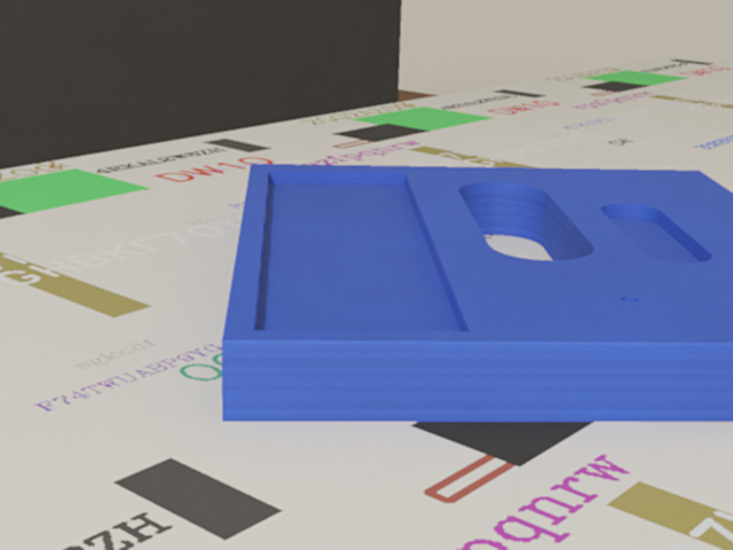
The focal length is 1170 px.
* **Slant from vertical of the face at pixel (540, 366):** 0 deg
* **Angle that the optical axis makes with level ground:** 18 deg
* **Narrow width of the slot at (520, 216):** 1 inch
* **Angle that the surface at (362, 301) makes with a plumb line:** 90 deg
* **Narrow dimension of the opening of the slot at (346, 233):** 2 inches
